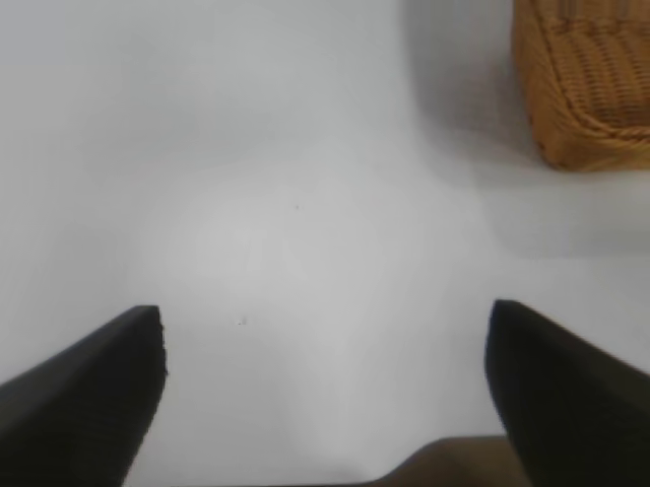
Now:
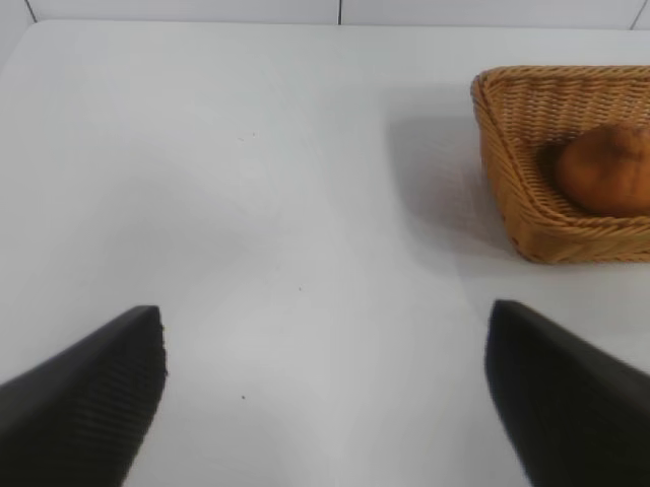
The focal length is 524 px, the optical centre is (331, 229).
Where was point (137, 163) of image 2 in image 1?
[109, 48]
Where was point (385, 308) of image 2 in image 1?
[392, 223]
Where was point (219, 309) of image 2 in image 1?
[211, 224]
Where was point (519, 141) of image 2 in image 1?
[557, 21]
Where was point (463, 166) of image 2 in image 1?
[488, 53]
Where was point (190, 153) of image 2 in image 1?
[170, 35]
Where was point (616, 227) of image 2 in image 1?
out of view
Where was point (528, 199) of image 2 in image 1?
[566, 104]
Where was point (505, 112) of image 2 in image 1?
out of view
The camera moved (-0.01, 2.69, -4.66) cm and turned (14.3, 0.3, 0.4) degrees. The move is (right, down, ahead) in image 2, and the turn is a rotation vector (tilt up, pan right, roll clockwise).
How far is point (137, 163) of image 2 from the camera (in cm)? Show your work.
In image 1: (109, 48)
Lens distortion: small
Corrected for the turn = (109, 48) rotated by (-14.3, -0.3, -0.4) degrees = (116, 187)
Parallax in y = 187 - 163 = 24 px
Pixels from centre = 187 - 229 = -42 px
Depth = (focal length * move down - pixels from centre * move ahead) / parallax = (524 * 2.69 - (-42) * (-4.66)) / 24 = (1409.56 - 195.72) / 24 = 1213.84 / 24 = 50.6 cm
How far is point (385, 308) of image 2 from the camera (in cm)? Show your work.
In image 1: (392, 223)
Lens distortion: small
Corrected for the turn = (392, 223) rotated by (-14.3, -0.3, -0.4) degrees = (391, 356)
Parallax in y = 356 - 308 = 48 px
Pixels from centre = 356 - 229 = 127 px
Depth = (focal length * move down - pixels from centre * move ahead) / parallax = (524 * 2.69 - 127 * (-4.66)) / 48 = (1409.56 - (-591.82)) / 48 = 2001.38 / 48 = 41.7 cm
